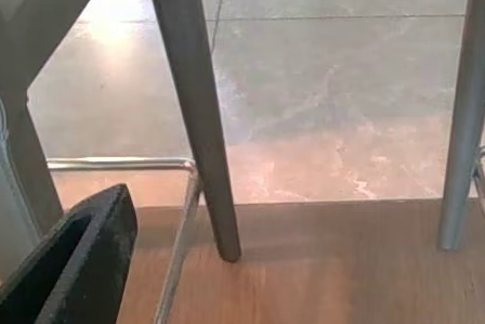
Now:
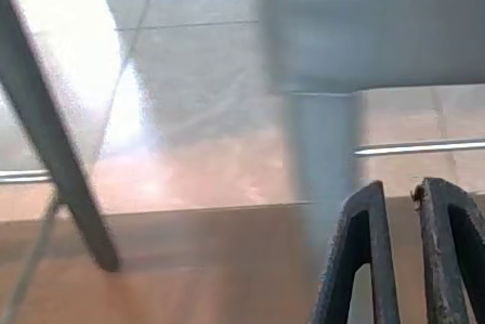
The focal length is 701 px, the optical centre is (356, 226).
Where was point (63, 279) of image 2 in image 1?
[183, 268]
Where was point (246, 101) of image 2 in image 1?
[339, 97]
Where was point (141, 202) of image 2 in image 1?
[251, 193]
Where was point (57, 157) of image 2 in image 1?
[208, 145]
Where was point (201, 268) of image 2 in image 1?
[323, 260]
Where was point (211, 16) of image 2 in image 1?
[290, 11]
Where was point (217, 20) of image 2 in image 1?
[296, 15]
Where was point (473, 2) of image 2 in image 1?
out of view
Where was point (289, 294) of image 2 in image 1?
[415, 288]
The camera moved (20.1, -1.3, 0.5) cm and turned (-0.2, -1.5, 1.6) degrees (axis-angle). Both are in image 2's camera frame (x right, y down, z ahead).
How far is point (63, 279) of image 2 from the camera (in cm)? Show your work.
Match in image 1: (183, 268)
Lens distortion: small
With the camera's turn undone = (183, 268) rotated by (0.2, 1.5, -1.6) degrees = (204, 270)
Parallax in x = 204 - 63 = 141 px
Pixels from centre = 204 - 356 = -152 px
Depth = (focal length × move right - pixels from centre × move ahead) / parallax = (701 × 20.1 - (-152) × 0.5) / 141 = (14090.1 - (-76)) / 141 = 14166.1 / 141 = 100.5 cm
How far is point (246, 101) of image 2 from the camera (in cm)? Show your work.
Match in image 1: (339, 97)
Lens distortion: small
With the camera's turn undone = (339, 97) rotated by (0.2, 1.5, -1.6) degrees = (354, 95)
Parallax in x = 354 - 246 = 108 px
Pixels from centre = 354 - 356 = -2 px
Depth = (focal length × move right - pixels from centre × move ahead) / parallax = (701 × 20.1 - (-2) × 0.5) / 108 = (14090.1 - (-1)) / 108 = 14091.1 / 108 = 130.5 cm
